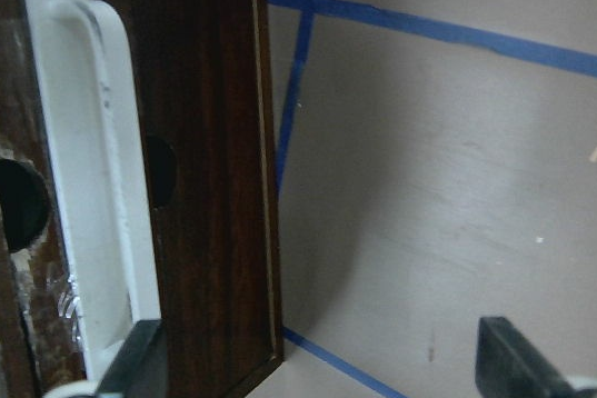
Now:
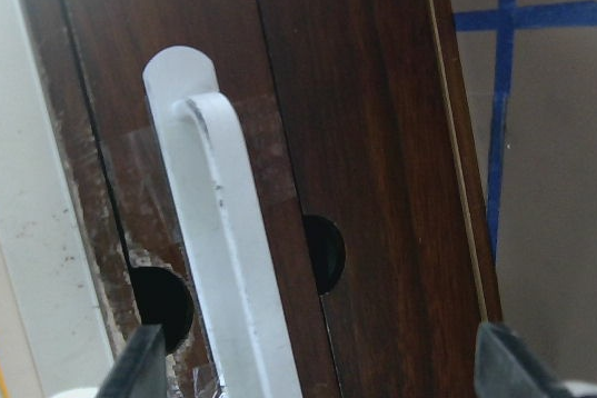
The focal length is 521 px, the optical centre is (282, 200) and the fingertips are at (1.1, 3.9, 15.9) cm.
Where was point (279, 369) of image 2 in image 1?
[143, 258]
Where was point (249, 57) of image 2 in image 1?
out of view
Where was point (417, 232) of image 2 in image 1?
[229, 165]
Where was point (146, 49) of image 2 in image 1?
out of view
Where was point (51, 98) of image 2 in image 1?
out of view
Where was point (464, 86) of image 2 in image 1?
[269, 50]
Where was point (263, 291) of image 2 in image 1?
[136, 190]
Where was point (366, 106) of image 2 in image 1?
[201, 47]
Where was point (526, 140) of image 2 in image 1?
[313, 101]
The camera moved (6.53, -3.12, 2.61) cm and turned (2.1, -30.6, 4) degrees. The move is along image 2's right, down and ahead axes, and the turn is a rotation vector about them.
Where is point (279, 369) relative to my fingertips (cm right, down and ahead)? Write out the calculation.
Match in image 1: (143, 258)
Lens distortion: small
Corrected for the turn = (143, 258) rotated by (-2.1, 30.6, -4) degrees = (433, 278)
Parallax in x = 433 − 279 = 154 px
Pixels from centre = 433 − 282 = 151 px
Depth = (focal length × move right − pixels from centre × move ahead) / parallax = (521 × 6.53 − 151 × 2.61) / 154 = (3402.13 − 394.11) / 154 = 3008.02 / 154 = 19.5 cm
Right of the camera = (x − centre x) × depth / focal length = (279 − 282) × 19.5 / 521 = -0.1 cm
Down from the camera = (y − centre y) × depth / focal length = (369 − 200) × 19.5 / 521 = 6.3 cm
Offset = (right, down, depth) − fingertips = (-0.1, 6.3, 19.5) − (1.1, 3.9, 15.9) = (-1.2, 2.4, 3.6) cm
Is that point where the fingertips would close? no
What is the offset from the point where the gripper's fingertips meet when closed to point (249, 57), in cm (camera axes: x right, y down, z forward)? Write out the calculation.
Match in image 1: out of view, so can't triangulate
Estimated depth ≈ 22.8 cm
Right of the camera = (x − centre x) × depth / focal length = (249 − 282) × 22.8 / 521 = -1.4 cm
Down from the camera = (y − centre y) × depth / focal length = (57 − 200) × 22.8 / 521 = -6.3 cm
Offset = (right, down, depth) − fingertips = (-1.4, -6.3, 22.8) − (1.1, 3.9, 15.9) = (-2.5, -10.2, 6.9) cm
Is that point where the fingertips would close? no
